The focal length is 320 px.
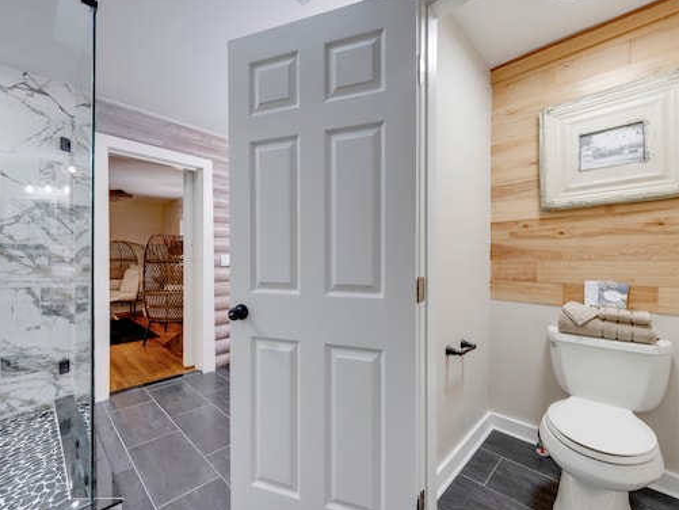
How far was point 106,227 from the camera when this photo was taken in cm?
242

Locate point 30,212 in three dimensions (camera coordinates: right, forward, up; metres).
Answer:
(-2.06, 2.11, 0.28)

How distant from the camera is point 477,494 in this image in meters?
1.48

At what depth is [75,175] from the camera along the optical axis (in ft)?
7.23

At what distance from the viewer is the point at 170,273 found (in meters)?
4.09

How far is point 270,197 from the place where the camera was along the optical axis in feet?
3.98

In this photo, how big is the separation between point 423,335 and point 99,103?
9.30 feet

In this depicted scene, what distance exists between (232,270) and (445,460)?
1.38m

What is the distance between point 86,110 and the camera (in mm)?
2190

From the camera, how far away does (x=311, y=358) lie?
1152 millimetres

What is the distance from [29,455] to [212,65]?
248 cm

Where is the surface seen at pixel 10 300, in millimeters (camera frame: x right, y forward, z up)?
(-2148, 2046, -298)

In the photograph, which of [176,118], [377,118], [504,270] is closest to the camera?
[377,118]

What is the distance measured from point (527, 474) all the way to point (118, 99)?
3.58 m

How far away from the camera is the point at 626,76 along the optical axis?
1634mm

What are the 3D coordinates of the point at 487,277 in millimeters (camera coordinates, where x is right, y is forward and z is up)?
(931, 2047, -144)

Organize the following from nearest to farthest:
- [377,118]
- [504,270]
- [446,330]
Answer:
[377,118] < [446,330] < [504,270]

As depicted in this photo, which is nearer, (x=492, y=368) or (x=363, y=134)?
(x=363, y=134)

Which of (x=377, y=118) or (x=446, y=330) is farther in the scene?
(x=446, y=330)

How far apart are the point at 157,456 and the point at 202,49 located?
2370 millimetres

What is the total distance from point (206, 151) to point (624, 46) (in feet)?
9.88

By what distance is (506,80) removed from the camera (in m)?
2.02

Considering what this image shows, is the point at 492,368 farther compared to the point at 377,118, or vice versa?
the point at 492,368
